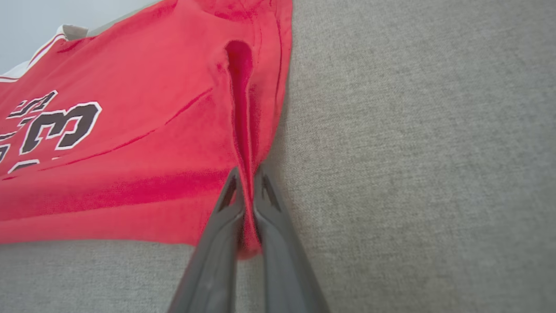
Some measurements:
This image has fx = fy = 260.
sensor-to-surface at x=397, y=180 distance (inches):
4.2
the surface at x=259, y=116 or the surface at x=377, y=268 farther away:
surface at x=259, y=116
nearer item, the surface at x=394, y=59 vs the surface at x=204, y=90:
surface at x=394, y=59
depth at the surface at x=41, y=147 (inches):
7.1
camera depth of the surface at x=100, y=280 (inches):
4.6
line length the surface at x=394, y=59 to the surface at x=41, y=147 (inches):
9.9
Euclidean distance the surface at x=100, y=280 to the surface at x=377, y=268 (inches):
5.1
